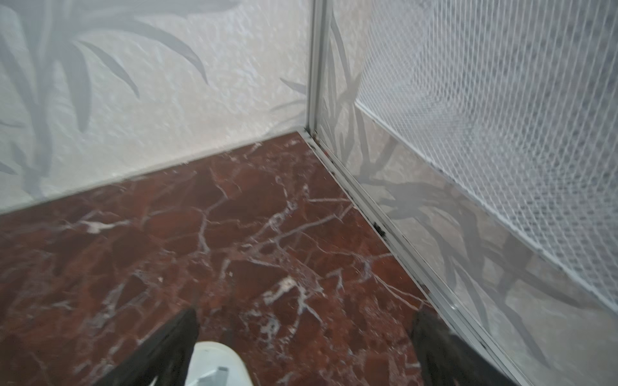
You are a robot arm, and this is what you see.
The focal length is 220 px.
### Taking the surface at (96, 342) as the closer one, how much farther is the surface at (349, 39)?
Approximately 13.4 centimetres

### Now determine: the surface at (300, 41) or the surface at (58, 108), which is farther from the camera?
The surface at (300, 41)

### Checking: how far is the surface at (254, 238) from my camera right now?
Approximately 36.9 centimetres

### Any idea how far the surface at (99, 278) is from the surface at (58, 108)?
Approximately 27.9 centimetres

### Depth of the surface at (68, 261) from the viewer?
Approximately 33.7 centimetres

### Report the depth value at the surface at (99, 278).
Approximately 32.2 centimetres

